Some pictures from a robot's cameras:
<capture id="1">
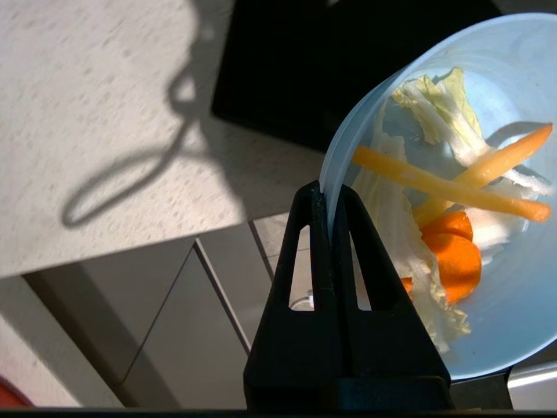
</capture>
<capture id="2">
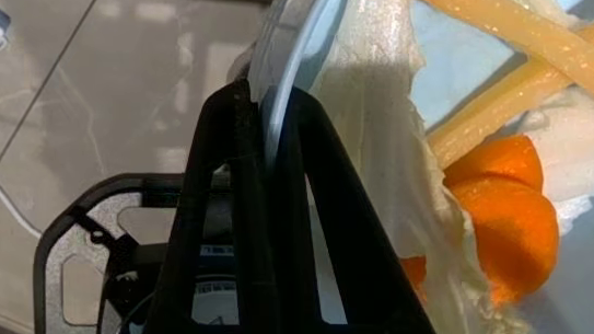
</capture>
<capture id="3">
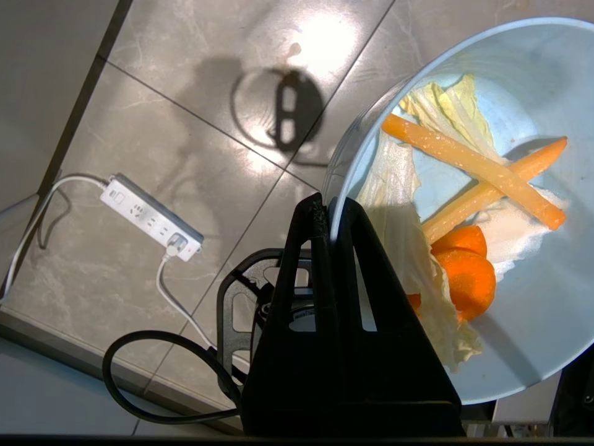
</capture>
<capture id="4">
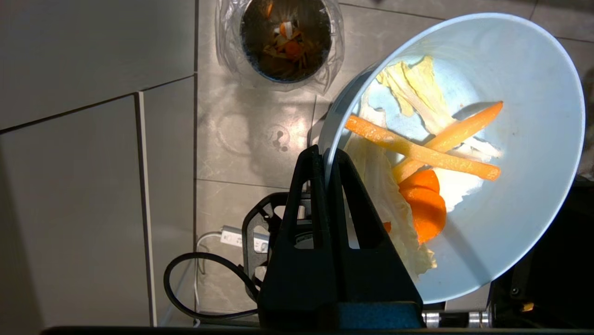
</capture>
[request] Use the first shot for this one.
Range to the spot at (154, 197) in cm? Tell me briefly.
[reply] Approximately 28.0 cm.
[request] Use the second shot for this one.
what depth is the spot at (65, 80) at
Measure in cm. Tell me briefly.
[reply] It's roughly 77.3 cm from the lens.
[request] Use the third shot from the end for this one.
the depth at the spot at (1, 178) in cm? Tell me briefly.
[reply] Estimated at 82.7 cm.
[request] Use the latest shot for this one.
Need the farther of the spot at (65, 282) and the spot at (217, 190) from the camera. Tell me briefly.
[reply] The spot at (217, 190) is further away.
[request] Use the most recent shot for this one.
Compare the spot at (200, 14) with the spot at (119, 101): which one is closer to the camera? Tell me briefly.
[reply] Going with the spot at (119, 101).
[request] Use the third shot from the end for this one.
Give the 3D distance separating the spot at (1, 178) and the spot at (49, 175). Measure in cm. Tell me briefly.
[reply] Somewhere around 5.9 cm.
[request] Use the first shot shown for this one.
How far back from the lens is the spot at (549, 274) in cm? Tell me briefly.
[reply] Roughly 15.1 cm from the viewpoint.
